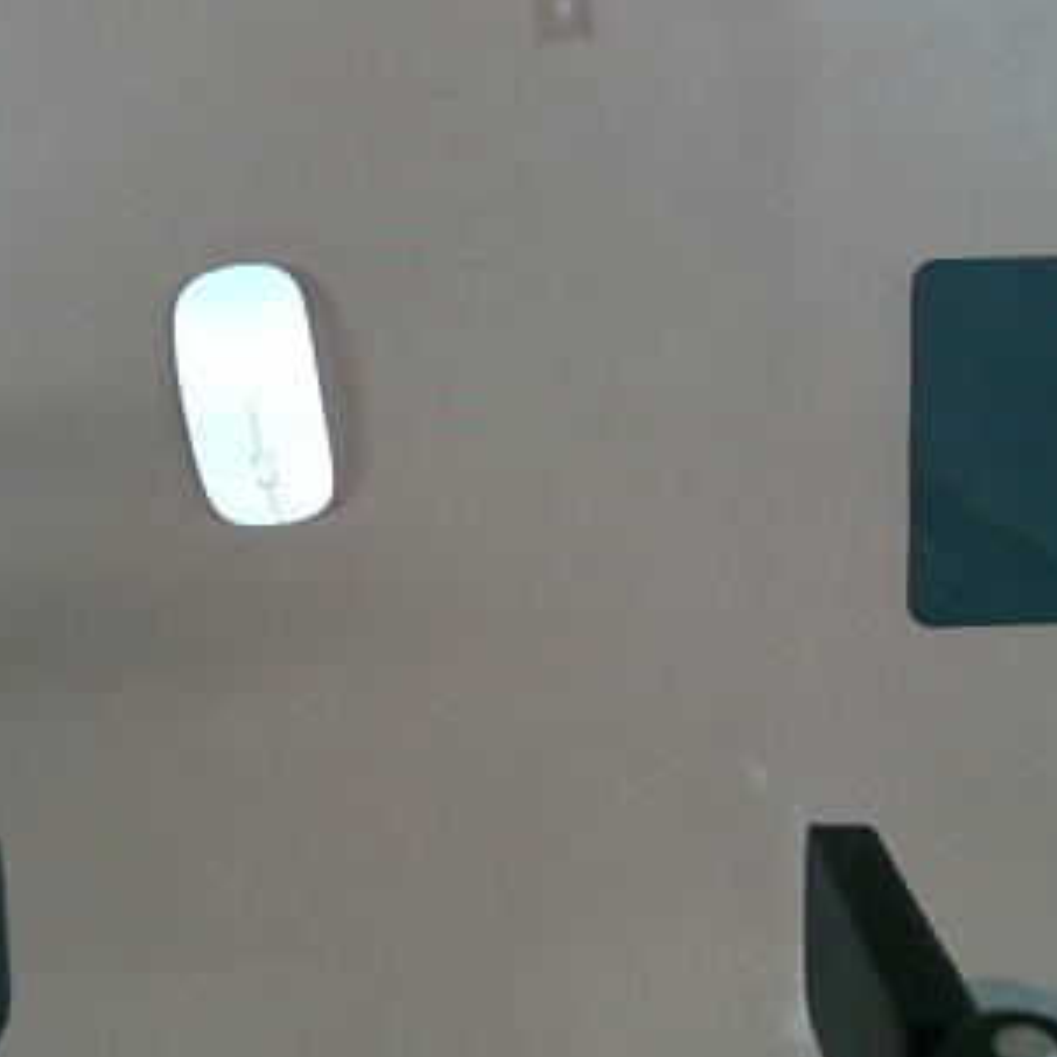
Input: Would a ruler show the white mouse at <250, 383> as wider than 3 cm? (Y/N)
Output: Y
